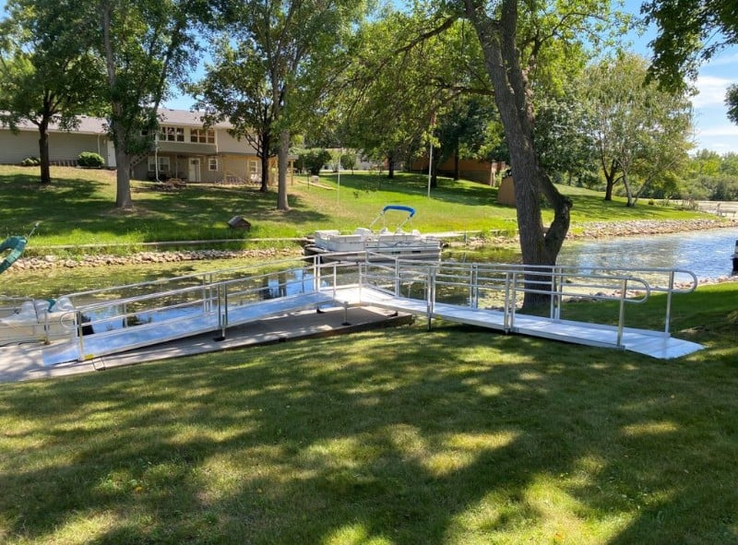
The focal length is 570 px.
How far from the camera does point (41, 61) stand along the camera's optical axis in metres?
27.1

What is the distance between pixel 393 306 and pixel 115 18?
24597mm

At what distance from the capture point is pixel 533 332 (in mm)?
8227

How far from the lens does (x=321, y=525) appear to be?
3.25m

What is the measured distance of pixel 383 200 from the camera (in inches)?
1645

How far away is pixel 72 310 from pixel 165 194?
91.3ft

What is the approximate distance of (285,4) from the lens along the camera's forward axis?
31891mm

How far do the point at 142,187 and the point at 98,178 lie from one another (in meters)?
3.01

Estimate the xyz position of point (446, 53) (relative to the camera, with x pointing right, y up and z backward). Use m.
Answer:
(2.16, 6.08, -15.72)

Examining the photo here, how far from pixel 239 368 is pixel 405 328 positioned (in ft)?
13.5

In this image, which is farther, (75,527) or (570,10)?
(570,10)

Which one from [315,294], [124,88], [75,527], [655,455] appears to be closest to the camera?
[75,527]

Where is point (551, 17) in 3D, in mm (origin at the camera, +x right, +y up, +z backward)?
(4560, 6396, -14219)

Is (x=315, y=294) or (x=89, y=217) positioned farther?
(x=89, y=217)

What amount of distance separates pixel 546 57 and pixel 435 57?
3.08 metres

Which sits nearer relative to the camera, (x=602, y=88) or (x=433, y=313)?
(x=433, y=313)

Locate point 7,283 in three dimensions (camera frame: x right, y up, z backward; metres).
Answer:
(-11.61, -0.36, -18.27)

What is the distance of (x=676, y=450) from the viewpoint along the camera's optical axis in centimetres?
412

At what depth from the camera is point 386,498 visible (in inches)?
139

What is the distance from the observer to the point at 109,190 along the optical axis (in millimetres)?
34594

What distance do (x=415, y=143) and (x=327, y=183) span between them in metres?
32.9

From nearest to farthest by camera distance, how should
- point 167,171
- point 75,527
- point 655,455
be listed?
point 75,527, point 655,455, point 167,171

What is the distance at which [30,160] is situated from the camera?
135 ft
